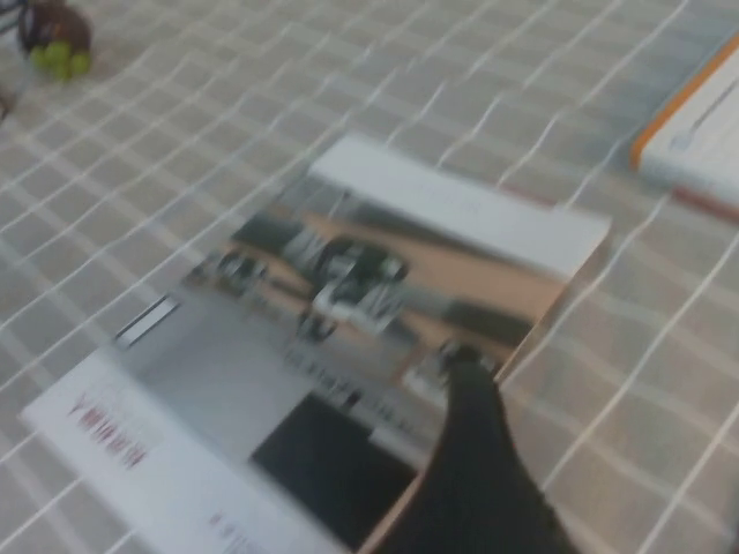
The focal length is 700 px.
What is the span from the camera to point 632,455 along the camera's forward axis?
0.33m

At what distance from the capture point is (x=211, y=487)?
35.5cm

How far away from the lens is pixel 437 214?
462 mm

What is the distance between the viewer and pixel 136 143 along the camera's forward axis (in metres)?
0.59

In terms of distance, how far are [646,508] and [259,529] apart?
177 millimetres

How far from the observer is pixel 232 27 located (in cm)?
69.6

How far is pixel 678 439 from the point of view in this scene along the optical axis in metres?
0.33

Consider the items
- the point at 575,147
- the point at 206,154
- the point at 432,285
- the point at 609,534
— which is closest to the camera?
the point at 609,534

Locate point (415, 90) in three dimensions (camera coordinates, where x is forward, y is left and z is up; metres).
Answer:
(0.565, -0.044, 0.157)

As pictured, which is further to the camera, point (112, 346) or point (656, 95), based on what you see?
point (656, 95)

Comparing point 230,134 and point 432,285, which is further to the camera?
point 230,134

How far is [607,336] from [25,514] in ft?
1.05

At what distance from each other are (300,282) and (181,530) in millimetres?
165

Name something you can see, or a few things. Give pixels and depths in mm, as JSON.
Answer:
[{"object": "brochure", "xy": [346, 345], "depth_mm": 400}]

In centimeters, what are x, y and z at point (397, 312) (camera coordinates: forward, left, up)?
(41.0, -2.2, -1.6)

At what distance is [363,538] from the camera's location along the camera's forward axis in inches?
12.64

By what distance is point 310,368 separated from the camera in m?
0.39

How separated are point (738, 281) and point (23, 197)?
0.51 meters
